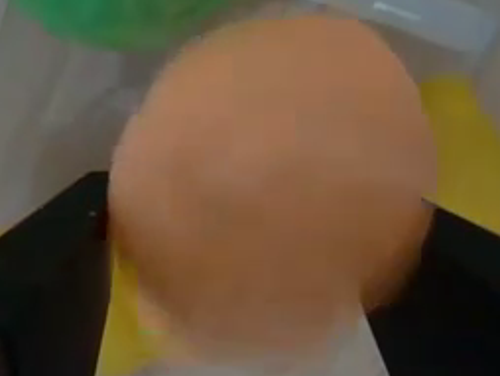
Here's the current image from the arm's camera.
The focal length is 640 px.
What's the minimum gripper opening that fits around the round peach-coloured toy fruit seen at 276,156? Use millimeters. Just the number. 42
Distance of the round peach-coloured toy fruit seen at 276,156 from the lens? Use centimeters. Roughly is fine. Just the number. 8
